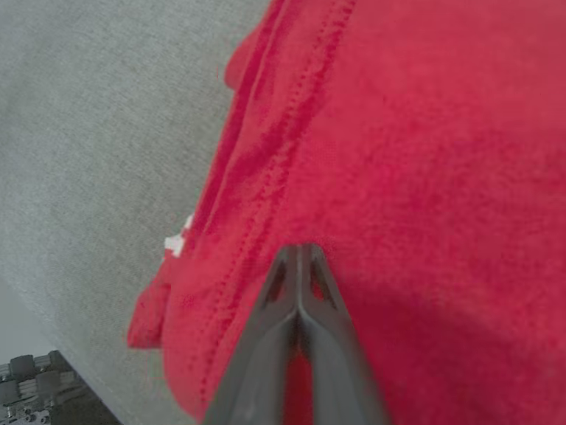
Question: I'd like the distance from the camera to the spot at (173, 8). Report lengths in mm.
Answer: 201 mm

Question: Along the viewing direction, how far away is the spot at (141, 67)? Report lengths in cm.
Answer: 19.8 cm

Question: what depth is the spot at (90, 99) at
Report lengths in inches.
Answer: 8.1 in

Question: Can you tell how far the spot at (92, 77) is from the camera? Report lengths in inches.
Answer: 8.3 in

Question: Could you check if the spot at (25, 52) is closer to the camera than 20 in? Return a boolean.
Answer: true

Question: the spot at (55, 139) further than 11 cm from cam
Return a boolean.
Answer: true

